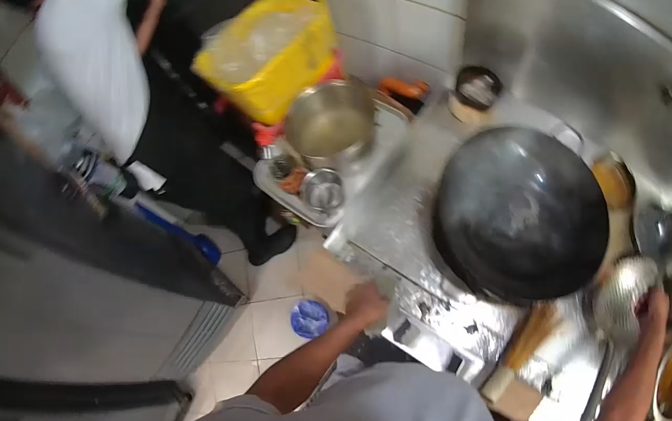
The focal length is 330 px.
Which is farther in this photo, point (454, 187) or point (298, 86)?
point (298, 86)

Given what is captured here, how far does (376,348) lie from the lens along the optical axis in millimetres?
1374

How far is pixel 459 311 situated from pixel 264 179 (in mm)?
678

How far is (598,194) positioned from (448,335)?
55.3 cm

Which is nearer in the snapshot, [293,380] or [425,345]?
[293,380]

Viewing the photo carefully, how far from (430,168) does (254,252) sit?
1051 millimetres

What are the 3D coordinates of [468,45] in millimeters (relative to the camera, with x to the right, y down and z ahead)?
(419, -539, 889)

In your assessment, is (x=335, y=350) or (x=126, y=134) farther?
(x=126, y=134)

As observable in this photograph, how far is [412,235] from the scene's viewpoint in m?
0.838

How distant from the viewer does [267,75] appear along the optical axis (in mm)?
889

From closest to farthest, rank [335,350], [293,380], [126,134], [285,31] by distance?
[293,380] < [335,350] < [126,134] < [285,31]

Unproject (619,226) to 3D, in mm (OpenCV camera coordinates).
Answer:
(808, 43, 660)

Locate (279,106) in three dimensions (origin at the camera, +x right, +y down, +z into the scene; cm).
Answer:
(-18.7, -33.7, 101.0)

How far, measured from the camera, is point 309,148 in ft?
3.371

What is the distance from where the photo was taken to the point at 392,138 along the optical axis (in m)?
0.953

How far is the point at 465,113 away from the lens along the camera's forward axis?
2.903ft

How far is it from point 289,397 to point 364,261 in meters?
0.472

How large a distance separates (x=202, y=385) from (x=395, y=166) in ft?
4.570

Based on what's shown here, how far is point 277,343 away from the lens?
1487 mm

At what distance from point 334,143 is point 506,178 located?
0.538 m

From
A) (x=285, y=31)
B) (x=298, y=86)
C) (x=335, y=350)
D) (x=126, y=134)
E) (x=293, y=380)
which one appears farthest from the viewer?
(x=298, y=86)

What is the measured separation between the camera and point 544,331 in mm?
642

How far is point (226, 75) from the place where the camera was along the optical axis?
923mm
